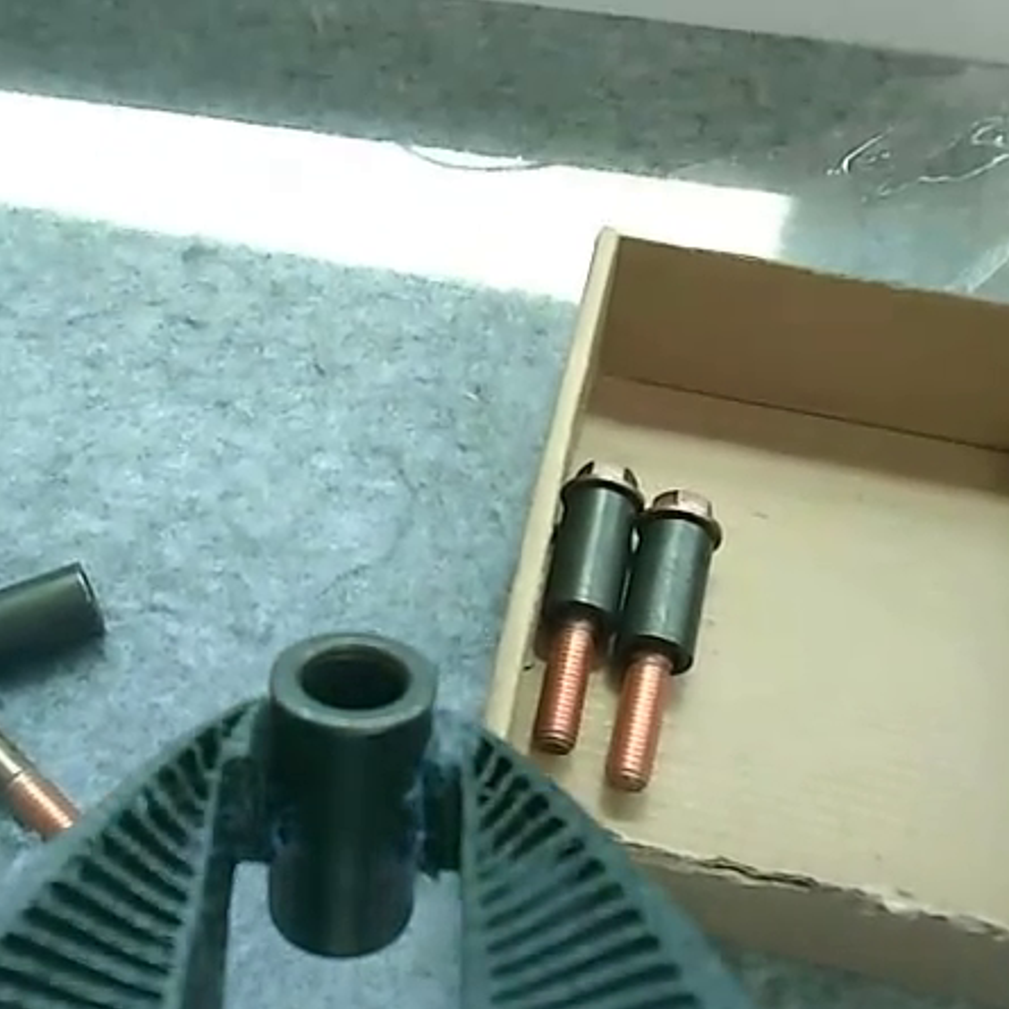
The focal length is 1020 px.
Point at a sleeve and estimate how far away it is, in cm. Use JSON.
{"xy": [343, 785], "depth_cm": 11.1}
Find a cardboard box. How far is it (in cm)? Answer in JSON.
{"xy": [828, 357], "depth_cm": 27.2}
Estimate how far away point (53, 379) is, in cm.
29.1
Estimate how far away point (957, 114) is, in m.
0.36
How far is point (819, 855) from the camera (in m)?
0.22
